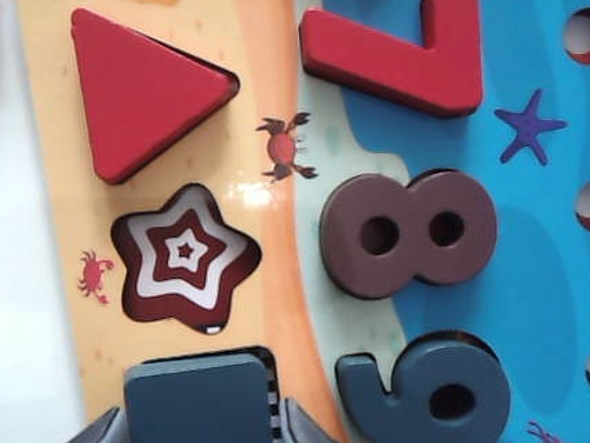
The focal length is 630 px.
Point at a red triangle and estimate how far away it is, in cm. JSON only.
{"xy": [146, 91], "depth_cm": 13.3}
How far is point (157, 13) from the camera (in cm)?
13.8
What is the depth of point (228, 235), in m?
0.148
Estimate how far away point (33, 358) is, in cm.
15.0
